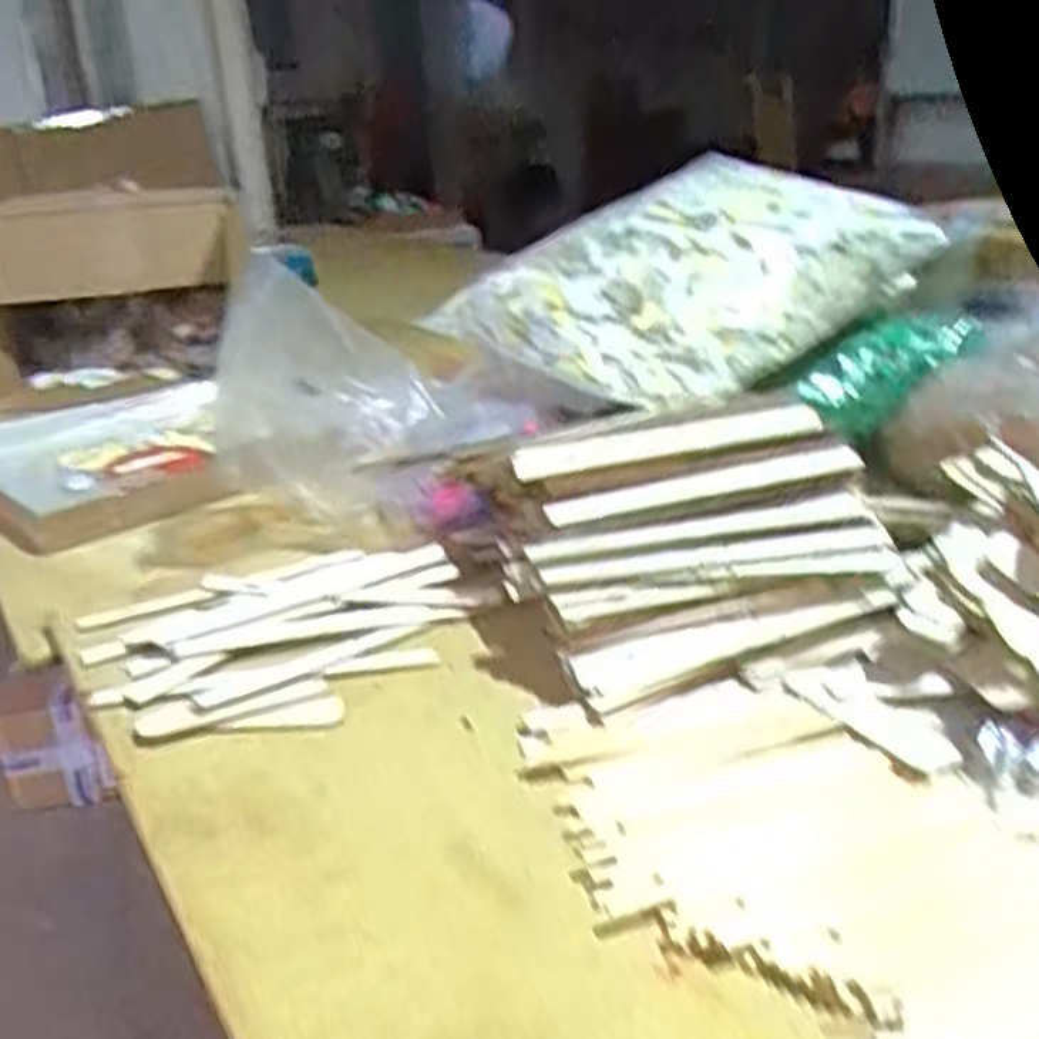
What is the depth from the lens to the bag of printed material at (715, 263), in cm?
82.0
